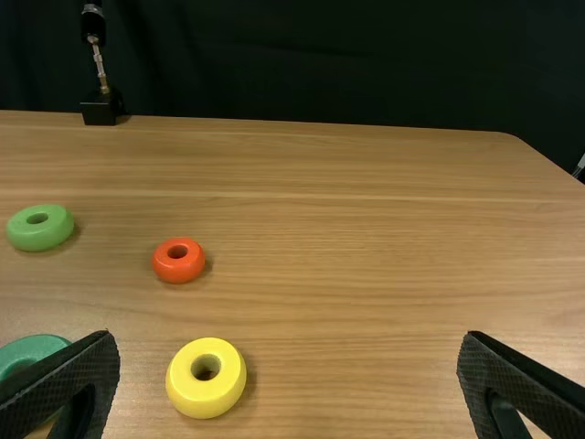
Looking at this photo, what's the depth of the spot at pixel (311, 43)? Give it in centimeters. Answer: 64.0 cm
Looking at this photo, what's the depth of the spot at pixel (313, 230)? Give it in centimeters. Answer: 36.8 cm
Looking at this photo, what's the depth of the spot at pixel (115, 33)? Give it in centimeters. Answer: 63.5 cm
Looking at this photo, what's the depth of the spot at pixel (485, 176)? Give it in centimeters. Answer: 49.8 cm
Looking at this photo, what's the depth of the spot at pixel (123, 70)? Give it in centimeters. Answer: 67.2 cm
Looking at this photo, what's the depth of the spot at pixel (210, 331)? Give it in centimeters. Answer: 26.2 cm
